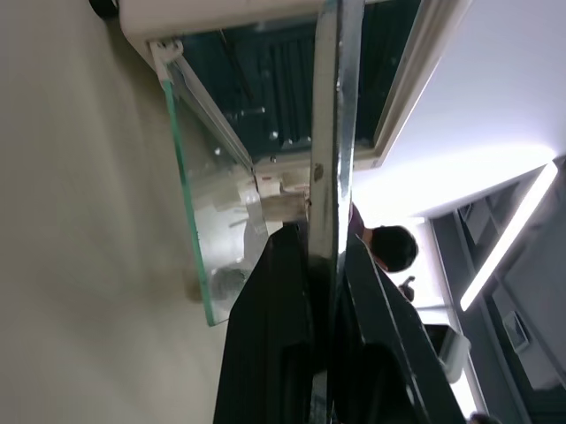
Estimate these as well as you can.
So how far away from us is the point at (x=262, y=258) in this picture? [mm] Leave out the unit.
75
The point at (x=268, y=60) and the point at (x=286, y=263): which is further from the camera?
point at (x=268, y=60)
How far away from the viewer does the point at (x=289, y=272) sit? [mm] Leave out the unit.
67
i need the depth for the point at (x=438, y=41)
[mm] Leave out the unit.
232
